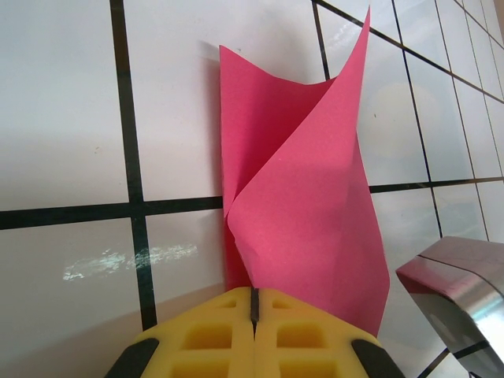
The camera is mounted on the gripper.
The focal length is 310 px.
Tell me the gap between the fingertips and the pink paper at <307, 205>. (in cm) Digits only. 3.7
